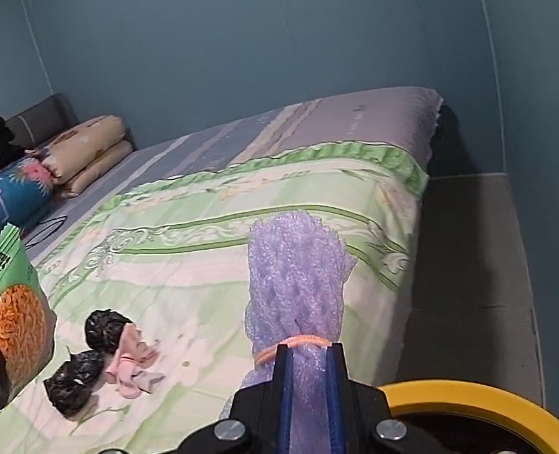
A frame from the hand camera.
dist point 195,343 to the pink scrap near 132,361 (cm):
9
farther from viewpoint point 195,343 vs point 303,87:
point 303,87
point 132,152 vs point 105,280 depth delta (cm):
159
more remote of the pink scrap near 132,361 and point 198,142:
point 198,142
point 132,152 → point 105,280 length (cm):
179
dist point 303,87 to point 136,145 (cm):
121
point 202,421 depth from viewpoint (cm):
34
